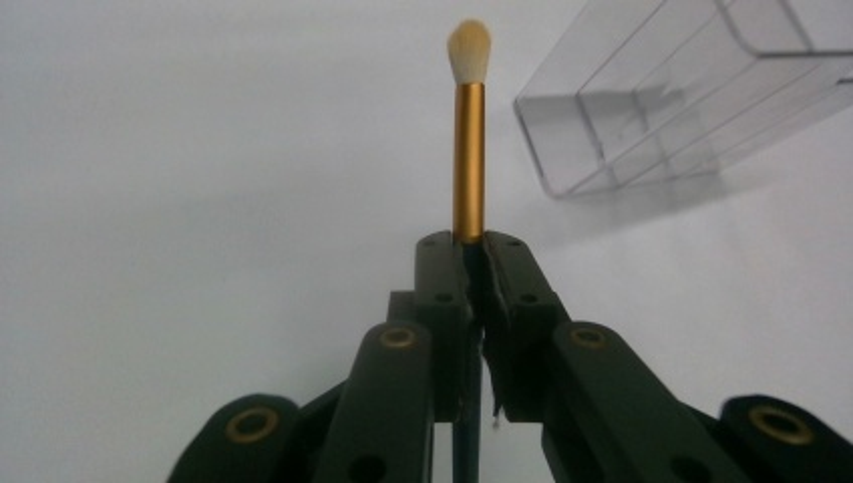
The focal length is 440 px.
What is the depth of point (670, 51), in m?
0.140
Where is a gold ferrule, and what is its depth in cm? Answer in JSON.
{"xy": [465, 228], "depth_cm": 9.4}
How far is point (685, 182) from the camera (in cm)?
24.2
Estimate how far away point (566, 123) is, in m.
0.191
